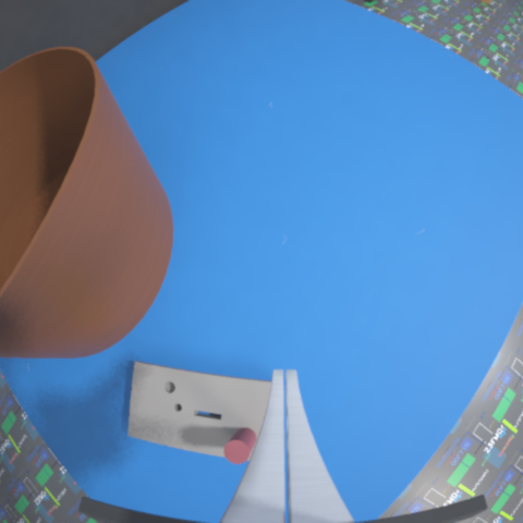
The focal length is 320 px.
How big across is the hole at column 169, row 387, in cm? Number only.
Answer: 0.9
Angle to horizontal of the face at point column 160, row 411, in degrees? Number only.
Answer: 0
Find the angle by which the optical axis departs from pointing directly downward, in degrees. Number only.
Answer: 18
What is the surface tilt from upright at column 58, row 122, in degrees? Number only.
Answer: 3
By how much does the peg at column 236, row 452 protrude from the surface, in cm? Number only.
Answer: 4.1
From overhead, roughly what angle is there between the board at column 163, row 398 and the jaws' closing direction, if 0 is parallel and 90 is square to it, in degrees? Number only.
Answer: 5
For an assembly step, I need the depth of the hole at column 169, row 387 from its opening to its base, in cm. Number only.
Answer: 0.6
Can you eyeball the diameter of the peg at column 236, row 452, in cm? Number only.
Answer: 1.7
